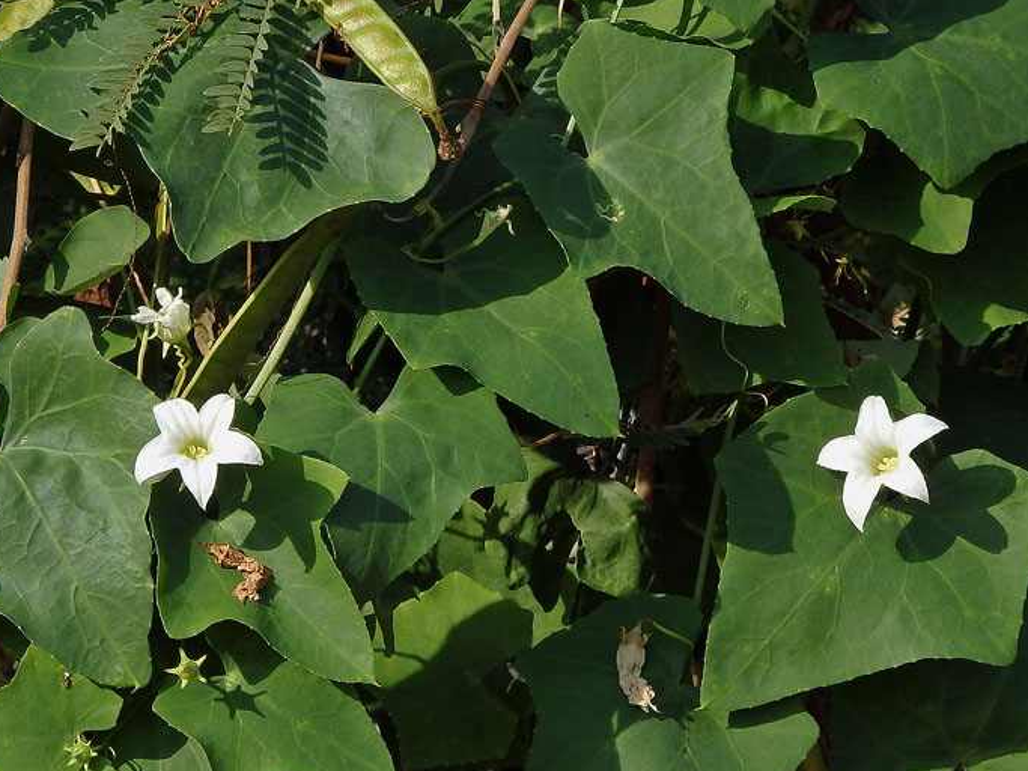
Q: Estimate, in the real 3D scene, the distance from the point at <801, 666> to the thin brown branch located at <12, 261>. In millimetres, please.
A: 231 mm
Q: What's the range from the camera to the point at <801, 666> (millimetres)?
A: 575 mm
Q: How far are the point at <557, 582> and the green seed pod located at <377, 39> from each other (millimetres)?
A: 176 mm
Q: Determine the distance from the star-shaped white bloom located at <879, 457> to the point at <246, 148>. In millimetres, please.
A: 179 mm
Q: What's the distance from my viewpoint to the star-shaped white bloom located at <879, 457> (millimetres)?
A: 577 mm
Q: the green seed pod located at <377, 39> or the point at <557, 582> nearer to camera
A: The green seed pod located at <377, 39>
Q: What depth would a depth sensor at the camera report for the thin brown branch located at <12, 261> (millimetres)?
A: 606 mm
